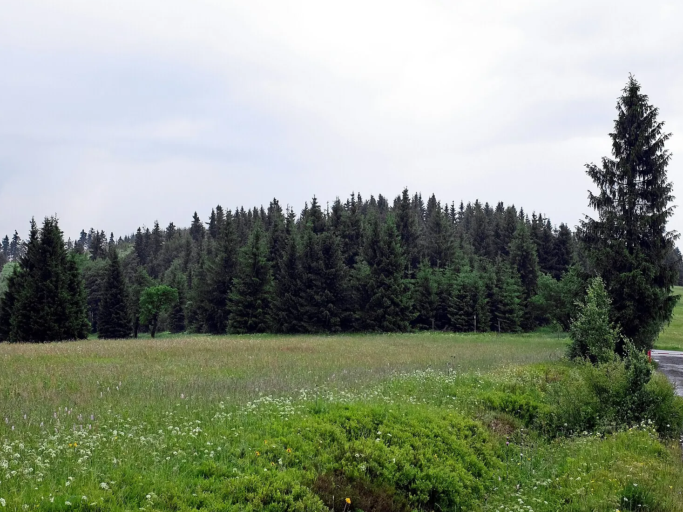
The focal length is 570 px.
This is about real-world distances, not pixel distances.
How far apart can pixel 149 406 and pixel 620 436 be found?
10.9 metres

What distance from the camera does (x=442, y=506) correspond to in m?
10.3

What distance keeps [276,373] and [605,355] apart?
12.7 meters

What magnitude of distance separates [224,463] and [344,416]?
11.5 ft

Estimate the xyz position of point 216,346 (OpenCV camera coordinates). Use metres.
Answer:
(-7.02, 5.07, 32.33)

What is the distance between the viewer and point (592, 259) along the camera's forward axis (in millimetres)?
30624

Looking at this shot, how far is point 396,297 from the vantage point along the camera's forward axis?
222 ft

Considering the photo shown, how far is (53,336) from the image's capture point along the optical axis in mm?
49579

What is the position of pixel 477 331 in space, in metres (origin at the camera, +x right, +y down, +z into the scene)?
(16.91, 9.35, 70.18)

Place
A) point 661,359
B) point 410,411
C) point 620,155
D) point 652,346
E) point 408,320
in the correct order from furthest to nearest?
point 408,320
point 652,346
point 661,359
point 620,155
point 410,411

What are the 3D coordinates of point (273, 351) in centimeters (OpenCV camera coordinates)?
(-356, 503, 3030)

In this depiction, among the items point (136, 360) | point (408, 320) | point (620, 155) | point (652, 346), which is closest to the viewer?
point (136, 360)

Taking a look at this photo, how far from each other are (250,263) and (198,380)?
56.1 m

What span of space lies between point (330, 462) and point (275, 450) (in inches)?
40.0

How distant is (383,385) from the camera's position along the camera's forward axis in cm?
1692

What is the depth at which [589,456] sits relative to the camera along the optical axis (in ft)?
39.8

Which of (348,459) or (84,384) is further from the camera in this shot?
(84,384)

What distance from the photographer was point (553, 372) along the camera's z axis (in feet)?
73.1

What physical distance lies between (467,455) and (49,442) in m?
7.85

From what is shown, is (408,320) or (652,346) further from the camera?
(408,320)

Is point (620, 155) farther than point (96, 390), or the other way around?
point (620, 155)

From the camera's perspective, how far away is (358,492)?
9480 mm

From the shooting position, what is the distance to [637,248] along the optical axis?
29682 mm
